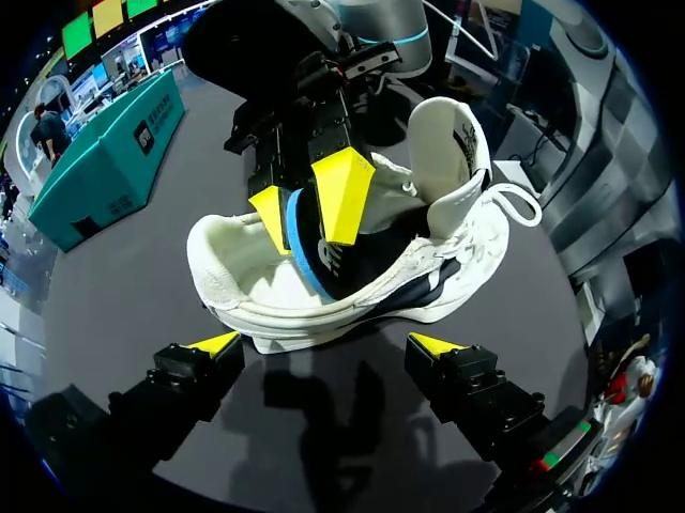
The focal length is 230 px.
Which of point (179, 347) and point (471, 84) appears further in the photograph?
point (471, 84)

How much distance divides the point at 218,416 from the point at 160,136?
1.528 ft

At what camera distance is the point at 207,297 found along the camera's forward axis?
0.100 metres

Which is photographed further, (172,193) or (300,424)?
(172,193)

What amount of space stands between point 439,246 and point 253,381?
0.179m

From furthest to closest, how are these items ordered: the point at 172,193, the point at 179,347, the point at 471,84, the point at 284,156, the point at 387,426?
1. the point at 471,84
2. the point at 172,193
3. the point at 387,426
4. the point at 284,156
5. the point at 179,347

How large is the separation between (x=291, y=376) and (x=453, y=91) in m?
3.852

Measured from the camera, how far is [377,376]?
17.2 centimetres

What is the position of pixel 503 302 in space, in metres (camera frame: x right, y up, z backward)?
(0.192, -0.054, -0.202)

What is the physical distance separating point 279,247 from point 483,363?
0.327 ft

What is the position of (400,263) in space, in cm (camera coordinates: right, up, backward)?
(3.1, -0.4, -10.3)

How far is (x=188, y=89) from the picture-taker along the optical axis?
1.731 feet

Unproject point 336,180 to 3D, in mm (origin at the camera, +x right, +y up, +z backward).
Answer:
(1, 32, -92)

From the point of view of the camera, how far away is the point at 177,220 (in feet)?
0.797

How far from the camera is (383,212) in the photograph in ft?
0.529

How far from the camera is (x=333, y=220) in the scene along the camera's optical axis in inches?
3.65

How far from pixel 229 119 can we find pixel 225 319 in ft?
1.413

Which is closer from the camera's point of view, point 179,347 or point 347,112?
point 179,347

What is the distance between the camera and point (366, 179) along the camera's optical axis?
0.098 meters

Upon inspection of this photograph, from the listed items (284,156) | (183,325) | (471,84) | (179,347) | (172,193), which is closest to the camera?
(179,347)

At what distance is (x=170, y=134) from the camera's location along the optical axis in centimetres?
33.7

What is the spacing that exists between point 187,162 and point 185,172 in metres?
0.027

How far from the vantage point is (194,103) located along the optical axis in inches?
17.26
